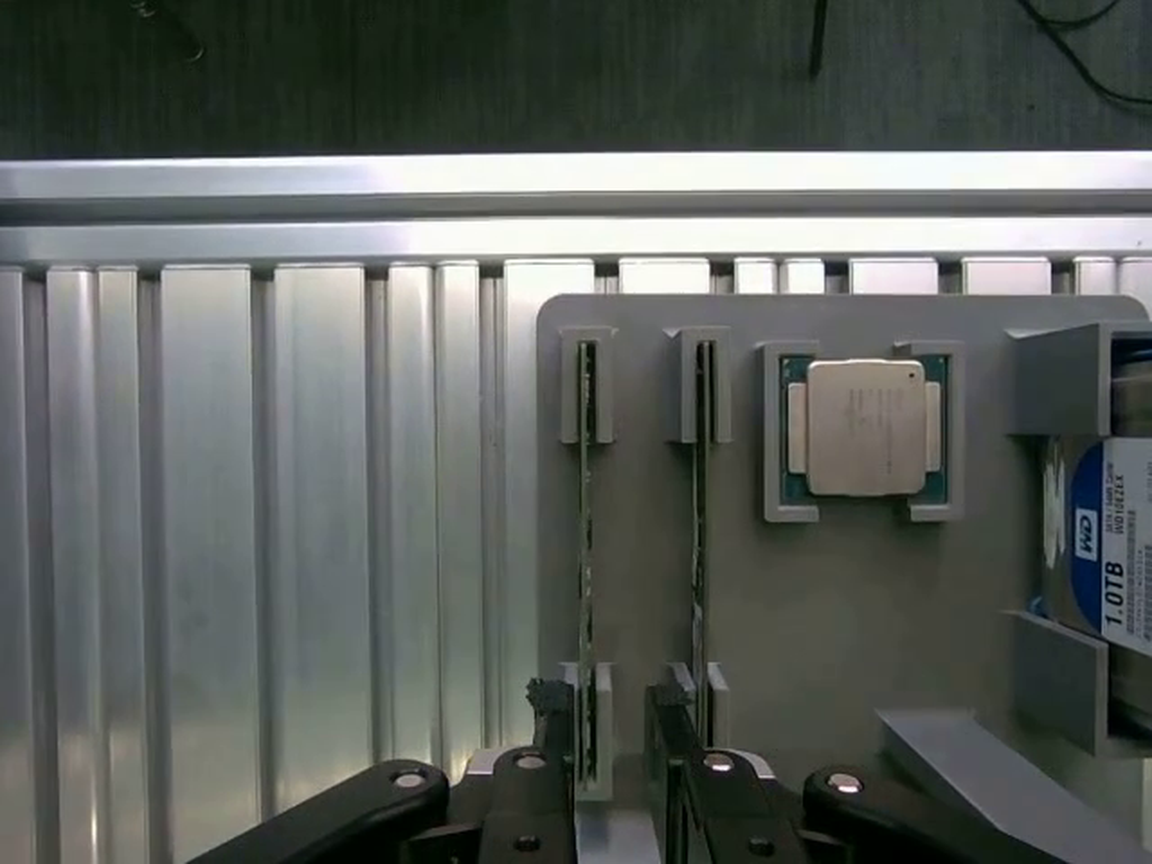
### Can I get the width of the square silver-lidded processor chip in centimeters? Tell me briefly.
About 3.7 cm, judging by the image.

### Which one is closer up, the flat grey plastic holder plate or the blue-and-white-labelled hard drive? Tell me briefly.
The blue-and-white-labelled hard drive is closest.

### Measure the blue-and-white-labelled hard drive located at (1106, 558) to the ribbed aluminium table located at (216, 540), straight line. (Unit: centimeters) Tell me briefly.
28.2 cm

